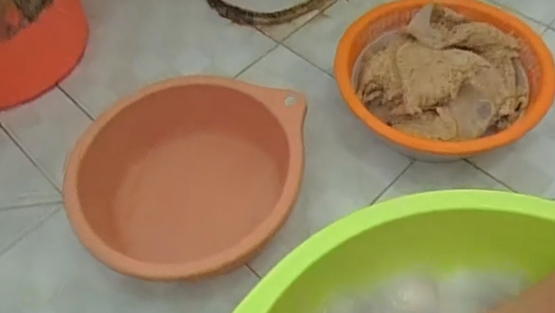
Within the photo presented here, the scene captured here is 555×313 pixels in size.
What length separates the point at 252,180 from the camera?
0.605 m

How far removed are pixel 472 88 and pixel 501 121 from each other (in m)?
0.054

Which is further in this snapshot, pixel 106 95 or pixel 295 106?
pixel 106 95

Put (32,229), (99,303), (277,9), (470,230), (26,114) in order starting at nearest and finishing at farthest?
(470,230)
(99,303)
(32,229)
(26,114)
(277,9)

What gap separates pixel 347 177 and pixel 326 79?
0.154 metres

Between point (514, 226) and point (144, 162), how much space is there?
402 millimetres

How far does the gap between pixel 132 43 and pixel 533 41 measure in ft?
1.976

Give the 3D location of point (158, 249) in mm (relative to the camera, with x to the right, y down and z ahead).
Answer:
(-141, 110, 608)

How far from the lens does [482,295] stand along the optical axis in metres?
0.490

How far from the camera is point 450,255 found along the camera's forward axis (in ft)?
1.562

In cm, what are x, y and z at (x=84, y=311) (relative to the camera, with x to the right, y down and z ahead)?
(-22.6, 18.1, 59.9)

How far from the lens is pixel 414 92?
2.083 feet

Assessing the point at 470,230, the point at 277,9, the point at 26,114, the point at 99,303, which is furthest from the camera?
the point at 277,9

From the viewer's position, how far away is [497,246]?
0.464 meters

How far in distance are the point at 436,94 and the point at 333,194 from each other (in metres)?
0.202

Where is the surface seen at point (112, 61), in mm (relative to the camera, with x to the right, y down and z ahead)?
(-264, -151, 821)

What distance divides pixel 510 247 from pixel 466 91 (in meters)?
0.258

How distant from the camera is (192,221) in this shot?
0.613 metres

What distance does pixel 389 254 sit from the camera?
47.3cm

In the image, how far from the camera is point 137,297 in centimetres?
60.4

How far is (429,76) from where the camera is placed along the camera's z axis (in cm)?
65.7

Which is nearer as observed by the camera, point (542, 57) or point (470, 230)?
point (470, 230)

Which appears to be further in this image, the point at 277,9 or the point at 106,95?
the point at 277,9
